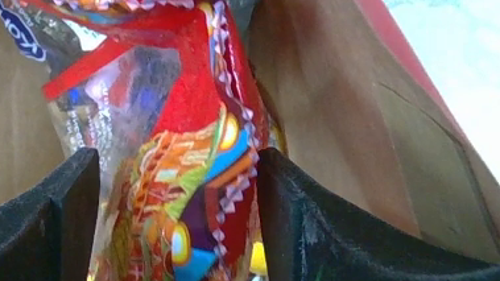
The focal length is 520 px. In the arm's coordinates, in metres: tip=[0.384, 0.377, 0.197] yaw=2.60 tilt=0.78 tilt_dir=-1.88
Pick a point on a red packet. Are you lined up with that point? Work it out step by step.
Red packet: at (186, 112)
Going straight down, the gripper lands at: (177, 159)
Error right in the image ≈ 0.005 m
Error up in the image ≈ 0.016 m
Image right, in the arm's axes = (cos(yaw), sin(yaw)) = (cos(2.60), sin(2.60)) = (-0.857, 0.516)
Image up, in the arm's axes = (-sin(yaw), cos(yaw)) = (-0.516, -0.857)
Move = error right · image right + error up · image up = 0.005 · (-0.857, 0.516) + 0.016 · (-0.516, -0.857) = (-0.013, -0.011) m
Target = tip + move = (0.384, 0.377) + (-0.013, -0.011) = (0.371, 0.366) m
Distance to move = √((-0.013)² + (-0.011)²) = 0.017 m
Lined up (within 0.02 m)? 0.017 < 0.02, so yes
